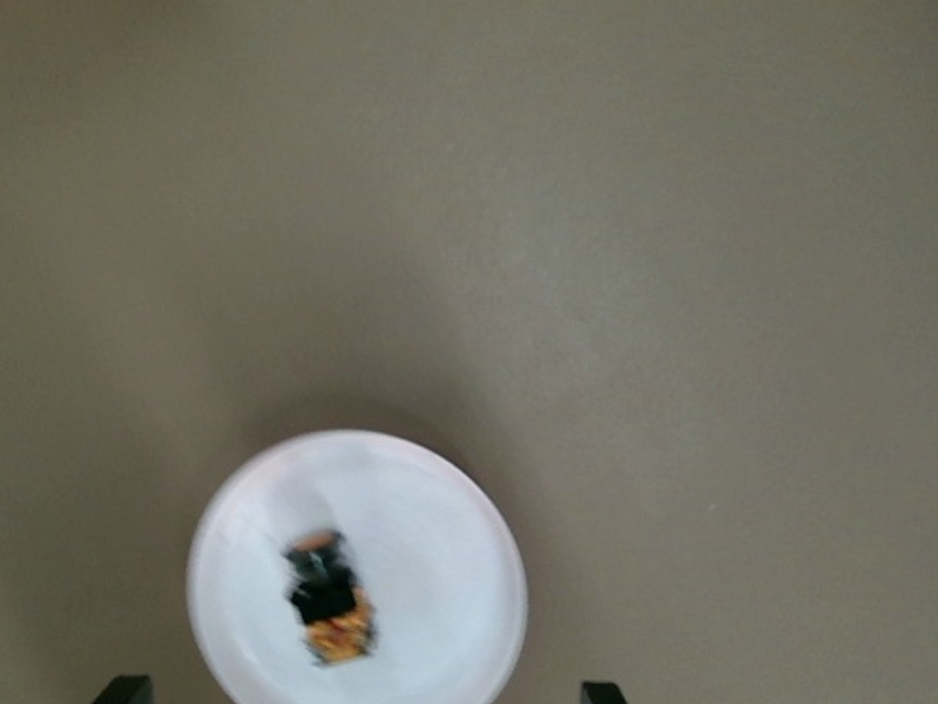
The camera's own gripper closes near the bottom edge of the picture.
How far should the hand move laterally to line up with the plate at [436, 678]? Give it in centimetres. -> Right: 2.1 cm
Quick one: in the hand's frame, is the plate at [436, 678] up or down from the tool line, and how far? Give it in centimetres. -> Down: 10.3 cm
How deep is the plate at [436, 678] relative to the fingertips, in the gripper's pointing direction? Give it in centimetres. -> 22.8 cm
